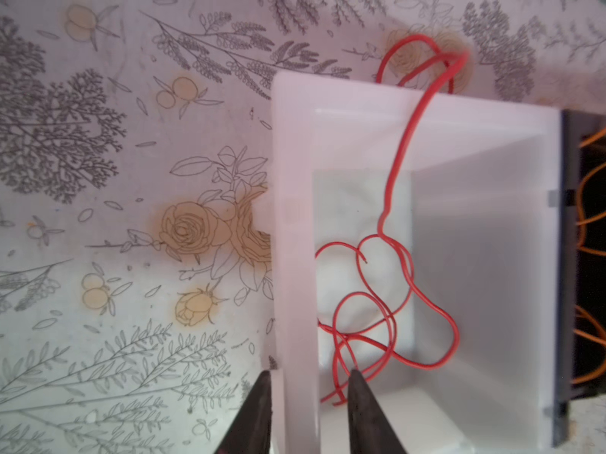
From this vantage point, how far off is the white bin seen at (486, 220) in cm? A rough figure will do. Answer in JSON.

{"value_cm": 13}

For this photo, is the surface at (213, 375) or the surface at (576, 58) closer to the camera? Answer in JSON.

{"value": "surface at (213, 375)"}

please estimate depth for the surface at (90, 358)
(Unit: cm) A rough figure will do. Answer in JSON.

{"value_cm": 13}

Does the surface at (77, 404) sit beyond the 9 centimetres mark from the camera? Answer in JSON.

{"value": true}

In this picture, how far from the camera is the surface at (484, 106) in cm? A rough figure will do. Answer in JSON.

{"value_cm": 9}

